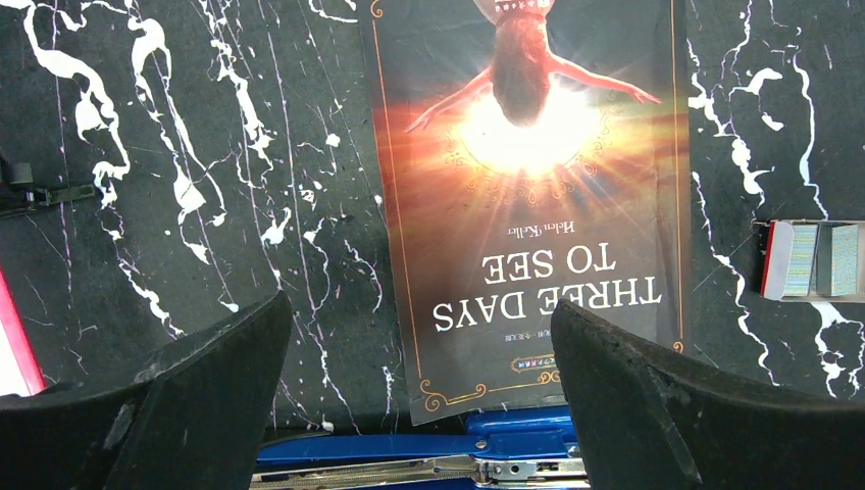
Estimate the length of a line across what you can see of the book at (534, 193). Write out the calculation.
Real span ≈ 14.3 cm
Opposite edges: (386, 213), (690, 173)
Apparent span = √((690 − 386)² + (213 − 173)²) = 307 px
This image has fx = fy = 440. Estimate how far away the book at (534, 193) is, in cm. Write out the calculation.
Distance = focal length × real span / apparent span = 440 × 14.3 / 307 = 20.5 cm
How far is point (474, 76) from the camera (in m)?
0.196
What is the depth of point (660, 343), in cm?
21.8
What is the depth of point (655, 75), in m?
0.197
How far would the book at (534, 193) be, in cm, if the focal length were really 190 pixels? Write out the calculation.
Distance = focal length × real span / apparent span = 190 × 14.3 / 307 = 8.9 cm
